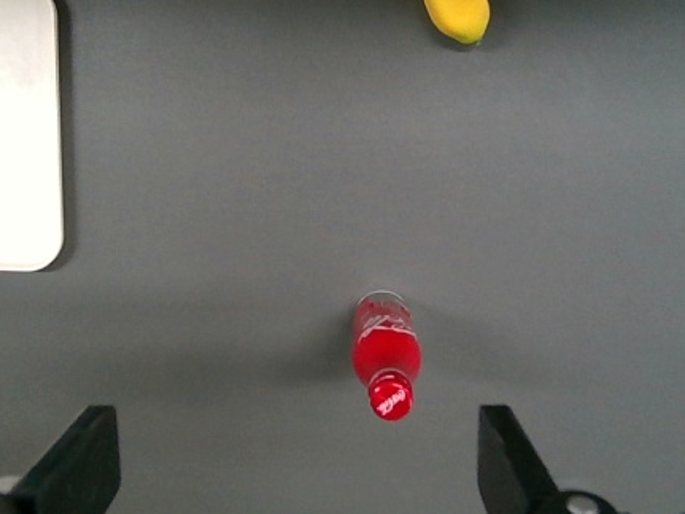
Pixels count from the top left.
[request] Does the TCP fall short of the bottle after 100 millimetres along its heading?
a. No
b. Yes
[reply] b
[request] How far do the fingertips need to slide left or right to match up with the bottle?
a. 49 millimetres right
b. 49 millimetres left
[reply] a
